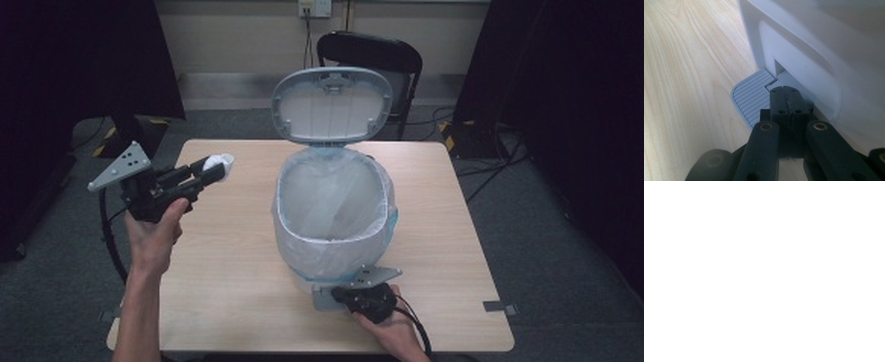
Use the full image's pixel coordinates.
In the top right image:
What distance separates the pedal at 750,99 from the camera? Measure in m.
That's 0.131 meters.
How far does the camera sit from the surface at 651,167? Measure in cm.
Maybe 11.6 centimeters.
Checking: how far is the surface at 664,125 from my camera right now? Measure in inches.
About 5.3 inches.
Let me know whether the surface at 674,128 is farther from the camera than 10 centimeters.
Yes.
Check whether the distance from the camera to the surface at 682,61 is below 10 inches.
Yes.
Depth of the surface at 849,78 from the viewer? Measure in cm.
Around 7.0 centimeters.
